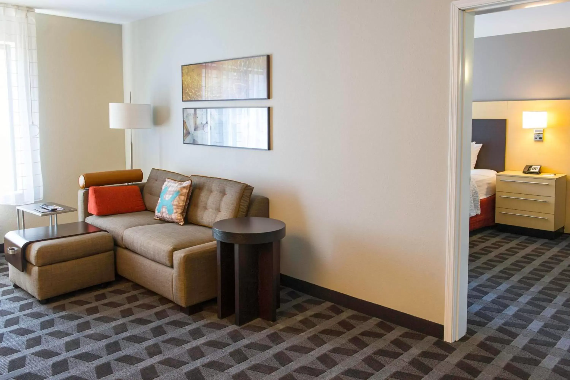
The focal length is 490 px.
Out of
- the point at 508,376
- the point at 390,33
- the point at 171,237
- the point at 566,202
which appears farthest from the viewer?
the point at 566,202

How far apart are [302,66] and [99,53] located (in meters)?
2.99

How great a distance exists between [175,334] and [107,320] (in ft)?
1.80

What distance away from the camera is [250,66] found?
4105mm

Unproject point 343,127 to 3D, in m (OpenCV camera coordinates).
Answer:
(0.42, -0.45, 3.49)

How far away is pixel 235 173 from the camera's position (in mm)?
4434

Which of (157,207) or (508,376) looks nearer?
(508,376)

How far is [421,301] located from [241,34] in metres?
2.62

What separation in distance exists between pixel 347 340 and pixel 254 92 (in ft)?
7.01

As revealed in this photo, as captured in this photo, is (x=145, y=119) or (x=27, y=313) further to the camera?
(x=145, y=119)

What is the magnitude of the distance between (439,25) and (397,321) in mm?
1905

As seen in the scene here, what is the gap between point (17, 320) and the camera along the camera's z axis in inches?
132

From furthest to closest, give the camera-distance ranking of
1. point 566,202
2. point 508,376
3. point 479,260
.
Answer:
point 566,202 → point 479,260 → point 508,376

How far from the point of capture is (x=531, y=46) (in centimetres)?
614

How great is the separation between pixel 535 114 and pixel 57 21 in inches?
218

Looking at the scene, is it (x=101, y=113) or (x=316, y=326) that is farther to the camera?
(x=101, y=113)

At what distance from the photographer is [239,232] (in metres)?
3.24

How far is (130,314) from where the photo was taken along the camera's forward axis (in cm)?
345

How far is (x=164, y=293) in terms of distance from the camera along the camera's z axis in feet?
11.8

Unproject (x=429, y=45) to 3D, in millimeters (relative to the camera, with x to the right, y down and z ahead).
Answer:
(875, -873, 2963)

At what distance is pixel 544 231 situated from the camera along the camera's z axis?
18.7ft

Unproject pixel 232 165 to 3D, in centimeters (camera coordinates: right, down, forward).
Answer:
(-48, -22, 445)

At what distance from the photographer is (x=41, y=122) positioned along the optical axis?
5.23m
